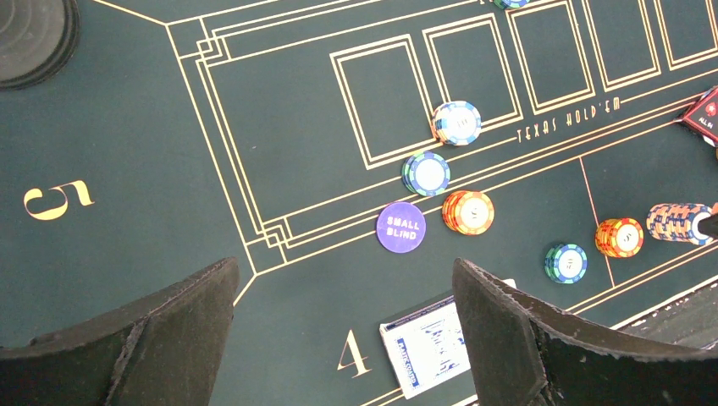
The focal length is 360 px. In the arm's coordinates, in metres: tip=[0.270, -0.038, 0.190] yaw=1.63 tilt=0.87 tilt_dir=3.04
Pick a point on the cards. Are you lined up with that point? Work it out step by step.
Cards: pixel (428, 342)
Going straight down, the gripper lands at: (315, 236)
Gap right in the picture ≈ 0.100 m
Gap up in the picture ≈ -0.096 m
Picture right, in the arm's axes = (cos(yaw), sin(yaw)) = (cos(1.63), sin(1.63)) = (-0.059, 0.998)
Picture up, in the arm's axes = (-sin(yaw), cos(yaw)) = (-0.998, -0.059)
Move = gap right × picture right + gap up × picture up = 0.100 × (-0.059, 0.998) + (-0.096) × (-0.998, -0.059) = (0.090, 0.105) m
New position = tip + move = (0.270, -0.038) + (0.090, 0.105) = (0.360, 0.067) m
Length of the move = √(0.090² + 0.105²) = 0.138 m
Lined up (within 0.02 m)? 0.138 ≥ 0.02, so no
